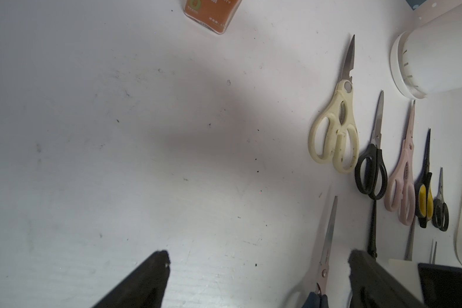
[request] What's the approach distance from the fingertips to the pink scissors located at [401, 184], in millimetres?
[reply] 203 millimetres in the pointing direction.
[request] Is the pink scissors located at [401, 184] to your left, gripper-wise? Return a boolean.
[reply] False
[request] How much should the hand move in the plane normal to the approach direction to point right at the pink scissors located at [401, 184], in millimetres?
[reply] It's 234 millimetres right and 111 millimetres down in the gripper's frame.
